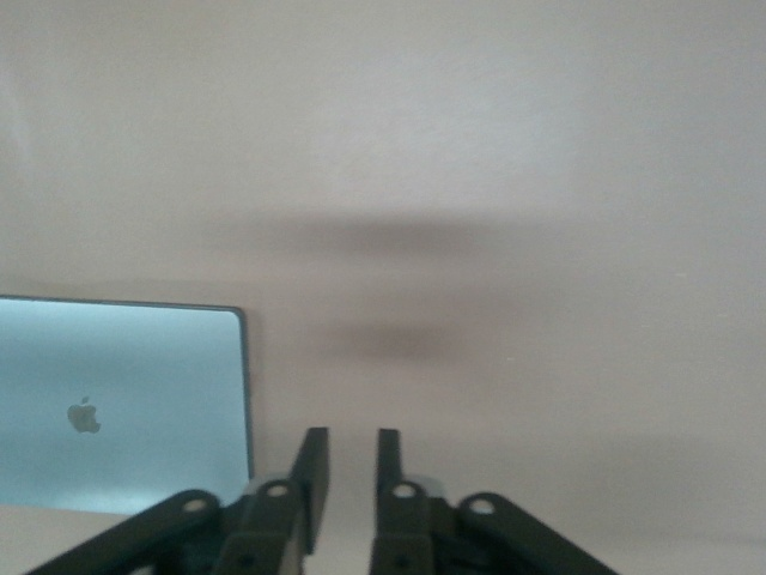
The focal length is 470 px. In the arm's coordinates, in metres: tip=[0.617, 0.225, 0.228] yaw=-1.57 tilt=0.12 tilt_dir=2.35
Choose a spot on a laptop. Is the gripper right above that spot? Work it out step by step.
Laptop: at (126, 394)
Spot straight below the gripper: (394, 305)
Offset right in the image ≈ -0.239 m
Offset up in the image ≈ -0.082 m
Image right, in the arm's axes = (cos(yaw), sin(yaw)) = (cos(-1.57), sin(-1.57)) = (0.001, -1.000)
Image up, in the arm's axes = (-sin(yaw), cos(yaw)) = (1.000, 0.001)
Move = offset right * image right + offset up * image up = -0.239 * (0.001, -1.000) + (-0.082) * (1.000, 0.001) = (-0.082, 0.239) m
New position = tip + move = (0.617, 0.225) + (-0.082, 0.239) = (0.535, 0.464) m
Distance to move = sqrt((-0.082)^2 + 0.239^2) = 0.253 m
Lined up (within 0.02 m)? 0.253 >= 0.02, so no
